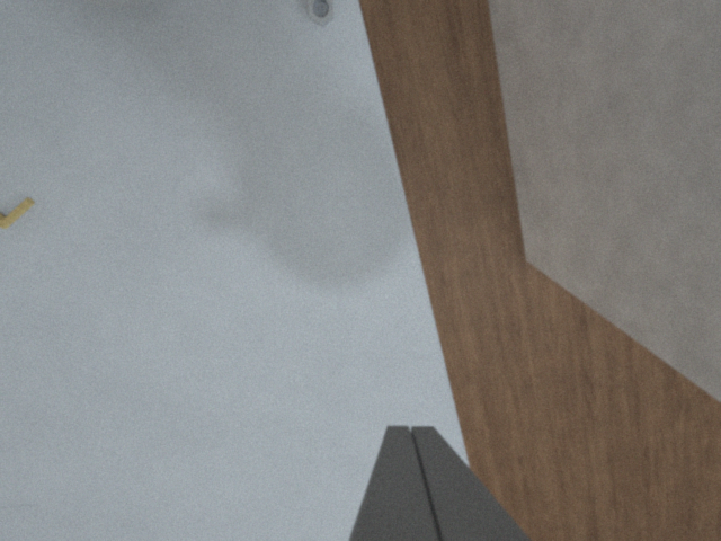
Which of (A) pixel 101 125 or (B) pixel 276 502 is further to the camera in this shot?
(B) pixel 276 502

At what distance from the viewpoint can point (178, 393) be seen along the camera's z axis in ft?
0.716

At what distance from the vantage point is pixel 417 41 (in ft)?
2.828

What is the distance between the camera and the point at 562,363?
113.3 centimetres

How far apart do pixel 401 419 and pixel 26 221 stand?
0.682 ft

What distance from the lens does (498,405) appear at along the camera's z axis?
1172 mm

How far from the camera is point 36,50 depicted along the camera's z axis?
0.538ft

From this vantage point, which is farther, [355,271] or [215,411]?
[215,411]

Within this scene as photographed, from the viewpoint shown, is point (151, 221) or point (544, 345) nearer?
point (151, 221)

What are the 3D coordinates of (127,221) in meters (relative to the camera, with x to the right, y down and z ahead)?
(-0.106, -0.022, 0.187)

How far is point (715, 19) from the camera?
1.226ft

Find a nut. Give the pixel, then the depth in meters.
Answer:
(320, 19), 0.159 meters

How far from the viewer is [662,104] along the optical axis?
46.1 centimetres

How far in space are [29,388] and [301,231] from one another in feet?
0.547

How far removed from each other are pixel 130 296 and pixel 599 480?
1.519 metres

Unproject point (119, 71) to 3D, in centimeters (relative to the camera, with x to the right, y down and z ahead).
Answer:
(-9.8, -8.1, 16.7)

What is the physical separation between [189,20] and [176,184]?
65 mm

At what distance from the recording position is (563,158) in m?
0.711
